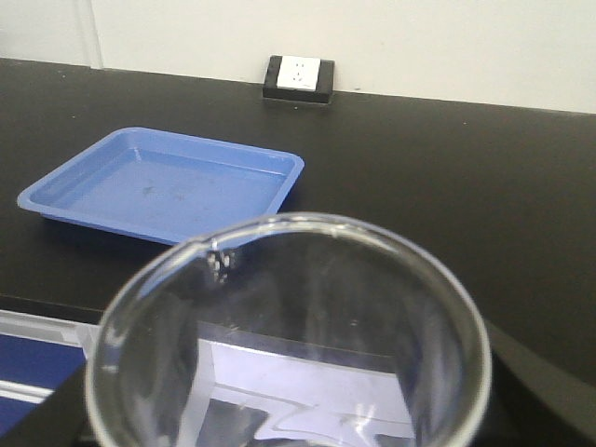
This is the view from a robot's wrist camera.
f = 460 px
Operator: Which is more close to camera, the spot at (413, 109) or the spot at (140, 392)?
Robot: The spot at (140, 392).
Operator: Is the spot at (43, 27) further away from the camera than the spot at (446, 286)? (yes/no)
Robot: Yes.
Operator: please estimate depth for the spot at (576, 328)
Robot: 49.0 centimeters.
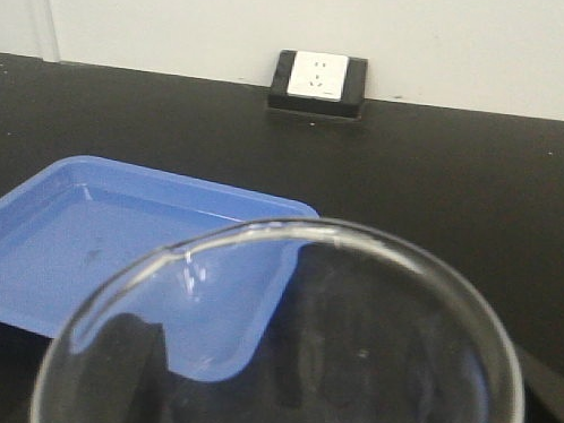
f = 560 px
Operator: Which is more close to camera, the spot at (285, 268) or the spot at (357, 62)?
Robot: The spot at (285, 268).
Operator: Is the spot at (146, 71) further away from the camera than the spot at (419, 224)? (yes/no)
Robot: Yes.
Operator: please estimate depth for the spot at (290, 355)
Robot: 11.6 centimeters.
